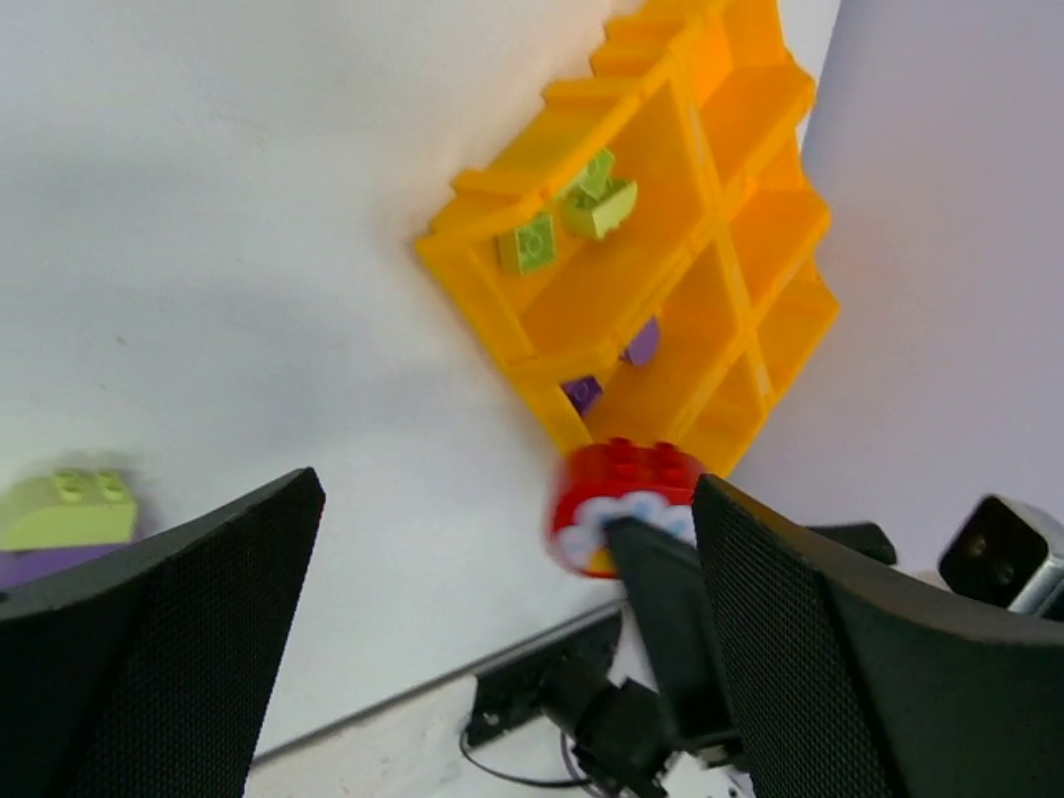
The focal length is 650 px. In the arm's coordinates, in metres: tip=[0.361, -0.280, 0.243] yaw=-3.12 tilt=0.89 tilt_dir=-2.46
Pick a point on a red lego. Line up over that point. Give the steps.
Red lego: pixel (619, 477)
Going straight down, the gripper lands at: (176, 306)
Offset right in the picture ≈ 0.063 m
Offset up in the picture ≈ -0.029 m
Picture right, in the arm's axes = (cos(yaw), sin(yaw)) = (cos(-3.12), sin(-3.12)) = (-1.000, -0.022)
Picture up, in the arm's axes = (-sin(yaw), cos(yaw)) = (0.022, -1.000)
Move = offset right × picture right + offset up × picture up = 0.063 × (-1.000, -0.022) + (-0.029) × (0.022, -1.000) = (-0.064, 0.028) m
New position = tip + move = (0.361, -0.280) + (-0.064, 0.028) = (0.297, -0.252) m
Length of the move = √((-0.064)² + 0.028²) = 0.070 m
Lined up before moving (within 0.02 m)? 0.070 ≥ 0.02, so no
